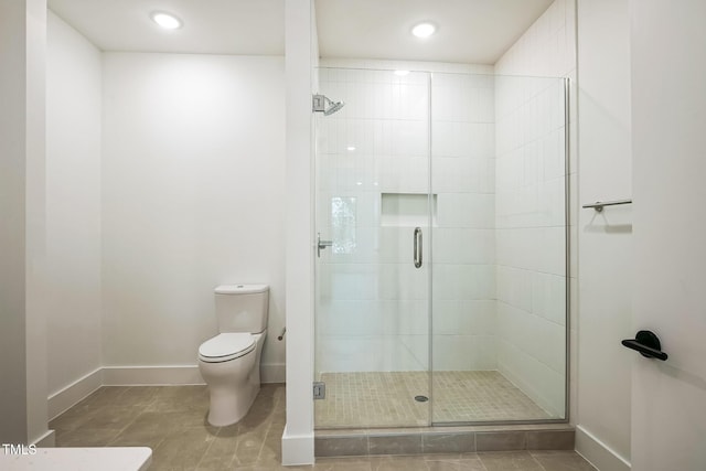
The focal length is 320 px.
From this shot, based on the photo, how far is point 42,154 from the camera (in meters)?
1.69

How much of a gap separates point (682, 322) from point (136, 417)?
2.72 metres

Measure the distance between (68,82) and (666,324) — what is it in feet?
11.0

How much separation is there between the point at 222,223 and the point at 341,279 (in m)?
1.10

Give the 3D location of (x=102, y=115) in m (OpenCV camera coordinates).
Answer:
(-1.96, -0.94, 2.53)

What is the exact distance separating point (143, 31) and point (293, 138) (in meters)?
1.62

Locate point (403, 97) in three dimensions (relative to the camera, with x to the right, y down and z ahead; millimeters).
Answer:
(359, -985, 2316)

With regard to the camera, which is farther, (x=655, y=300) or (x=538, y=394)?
(x=538, y=394)

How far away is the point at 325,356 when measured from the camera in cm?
215

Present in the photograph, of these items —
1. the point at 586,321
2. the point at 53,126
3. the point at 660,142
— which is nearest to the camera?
the point at 660,142

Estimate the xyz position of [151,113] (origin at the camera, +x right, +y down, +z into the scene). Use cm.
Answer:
(-158, -96, 255)

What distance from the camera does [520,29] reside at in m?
2.26

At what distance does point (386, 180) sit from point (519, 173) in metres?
0.89

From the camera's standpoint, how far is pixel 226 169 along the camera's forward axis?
259cm

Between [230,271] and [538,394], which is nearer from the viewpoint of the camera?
[538,394]

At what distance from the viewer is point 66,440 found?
6.09 feet

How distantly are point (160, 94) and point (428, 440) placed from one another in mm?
3046

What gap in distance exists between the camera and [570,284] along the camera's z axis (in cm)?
185

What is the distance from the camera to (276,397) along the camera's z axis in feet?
7.74

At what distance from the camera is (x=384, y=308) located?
238 centimetres

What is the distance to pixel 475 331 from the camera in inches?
89.7

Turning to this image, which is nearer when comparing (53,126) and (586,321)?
(586,321)

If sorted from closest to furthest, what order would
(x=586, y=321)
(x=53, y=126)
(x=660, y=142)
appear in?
(x=660, y=142), (x=586, y=321), (x=53, y=126)
